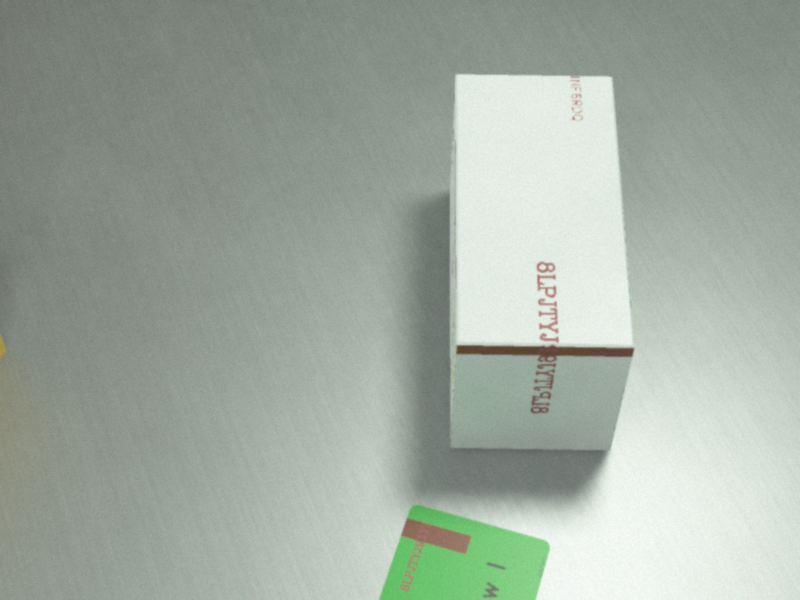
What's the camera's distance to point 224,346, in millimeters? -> Roughly 618 mm.
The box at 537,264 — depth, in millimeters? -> Roughly 551 mm.
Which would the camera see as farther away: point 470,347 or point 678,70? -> Point 678,70.
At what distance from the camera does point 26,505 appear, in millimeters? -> Roughly 578 mm.
